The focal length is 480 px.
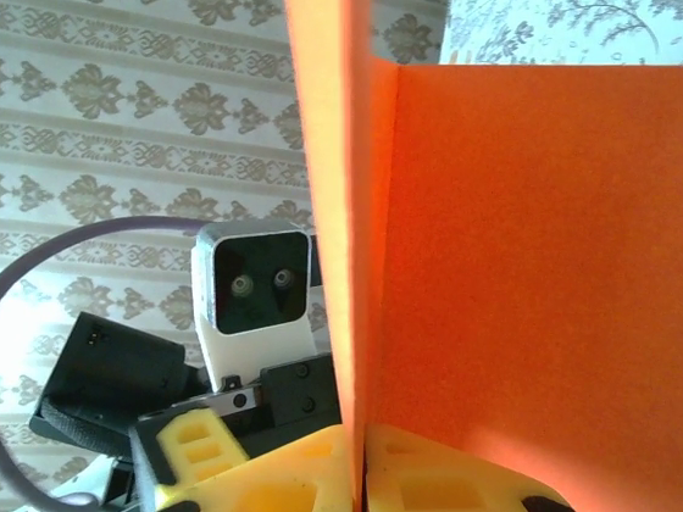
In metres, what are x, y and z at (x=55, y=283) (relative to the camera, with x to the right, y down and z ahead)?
(-0.387, 0.037, 0.649)

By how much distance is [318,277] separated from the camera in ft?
0.69

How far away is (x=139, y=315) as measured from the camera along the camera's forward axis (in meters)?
0.68

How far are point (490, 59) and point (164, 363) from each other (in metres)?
0.40

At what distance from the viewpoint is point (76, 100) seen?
613mm

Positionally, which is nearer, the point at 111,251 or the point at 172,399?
the point at 172,399

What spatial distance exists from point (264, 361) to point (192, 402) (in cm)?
4.1

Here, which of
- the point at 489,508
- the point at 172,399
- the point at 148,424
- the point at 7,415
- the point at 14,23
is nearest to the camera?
the point at 489,508

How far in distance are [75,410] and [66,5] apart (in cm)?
56.9

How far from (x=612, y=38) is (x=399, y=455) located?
12.85 inches

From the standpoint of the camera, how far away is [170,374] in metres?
0.25

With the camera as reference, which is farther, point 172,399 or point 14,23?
point 14,23

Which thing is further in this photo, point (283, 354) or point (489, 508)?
point (283, 354)

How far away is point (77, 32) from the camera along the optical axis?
1.963 feet

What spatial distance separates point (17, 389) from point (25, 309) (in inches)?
4.68

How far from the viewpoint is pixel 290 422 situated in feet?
0.65

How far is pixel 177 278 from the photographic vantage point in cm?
67.8

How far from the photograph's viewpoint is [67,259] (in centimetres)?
64.7

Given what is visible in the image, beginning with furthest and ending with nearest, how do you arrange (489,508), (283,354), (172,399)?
(172,399)
(283,354)
(489,508)

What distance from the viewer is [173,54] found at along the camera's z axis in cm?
62.3

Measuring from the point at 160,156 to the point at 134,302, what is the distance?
0.679 feet

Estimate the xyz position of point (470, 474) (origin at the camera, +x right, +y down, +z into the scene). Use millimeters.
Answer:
(19, 32, 68)

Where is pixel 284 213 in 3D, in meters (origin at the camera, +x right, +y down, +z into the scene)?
(-0.081, -0.060, 0.688)
